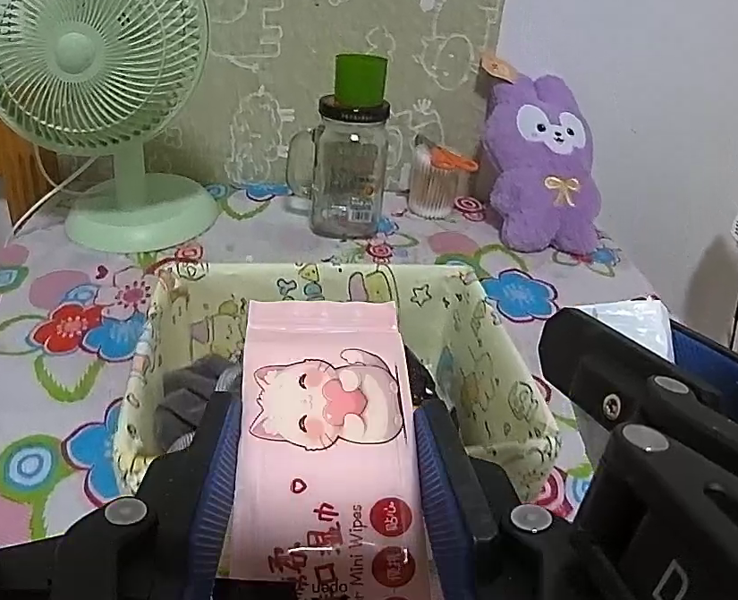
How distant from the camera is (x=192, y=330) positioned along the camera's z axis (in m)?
0.331

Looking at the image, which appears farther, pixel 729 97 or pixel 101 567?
pixel 729 97

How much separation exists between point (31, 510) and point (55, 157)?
50.1 centimetres

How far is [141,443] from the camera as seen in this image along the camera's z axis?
0.213 meters

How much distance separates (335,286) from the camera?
13.14 inches

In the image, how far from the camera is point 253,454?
0.365ft

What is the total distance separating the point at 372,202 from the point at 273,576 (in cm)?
47.7

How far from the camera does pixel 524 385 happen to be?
0.262 metres

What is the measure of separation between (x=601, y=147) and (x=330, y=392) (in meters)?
0.696

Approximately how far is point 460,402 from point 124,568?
285 mm

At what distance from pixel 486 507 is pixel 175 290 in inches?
10.29

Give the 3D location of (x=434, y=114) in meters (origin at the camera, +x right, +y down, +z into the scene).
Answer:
(0.083, -0.227, 0.650)

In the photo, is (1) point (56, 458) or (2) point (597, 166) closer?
(1) point (56, 458)

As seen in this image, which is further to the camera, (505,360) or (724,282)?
(724,282)

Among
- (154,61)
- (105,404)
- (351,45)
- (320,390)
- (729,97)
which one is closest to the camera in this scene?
(320,390)

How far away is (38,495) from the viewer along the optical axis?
26.9 centimetres

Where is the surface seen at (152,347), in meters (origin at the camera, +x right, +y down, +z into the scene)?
(-0.107, 0.025, 0.258)

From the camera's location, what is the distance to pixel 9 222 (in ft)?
2.115

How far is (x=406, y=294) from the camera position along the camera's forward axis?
34.5cm

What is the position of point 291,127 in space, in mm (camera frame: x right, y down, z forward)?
(-93, -209, 642)

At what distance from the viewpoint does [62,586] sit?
57mm

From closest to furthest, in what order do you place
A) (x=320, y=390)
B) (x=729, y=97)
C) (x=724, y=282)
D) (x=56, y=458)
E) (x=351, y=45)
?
(x=320, y=390) → (x=56, y=458) → (x=351, y=45) → (x=729, y=97) → (x=724, y=282)

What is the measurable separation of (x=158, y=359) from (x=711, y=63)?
0.800 metres
